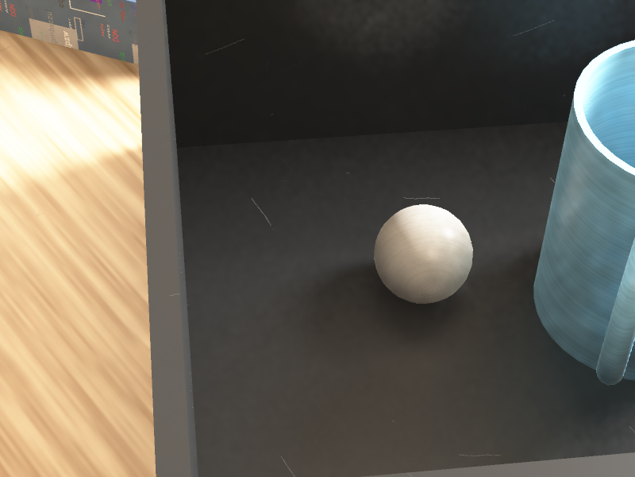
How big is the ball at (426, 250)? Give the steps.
Physical size ~ 3.9 cm
Edges: (389, 288), (458, 219)
Apparent size = sqrt((458 - 389)**2 + (288 - 219)**2) = 98 px
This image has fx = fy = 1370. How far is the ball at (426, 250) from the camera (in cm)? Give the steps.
Distance = focal length * physical size / apparent size = 1370 * 3.9 / 98 = 54.5 cm
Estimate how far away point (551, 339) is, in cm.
55.2
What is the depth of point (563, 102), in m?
0.628
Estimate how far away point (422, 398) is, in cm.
53.1
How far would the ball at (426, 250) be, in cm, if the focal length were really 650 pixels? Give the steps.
Distance = focal length * physical size / apparent size = 650 * 3.9 / 98 = 25.9 cm
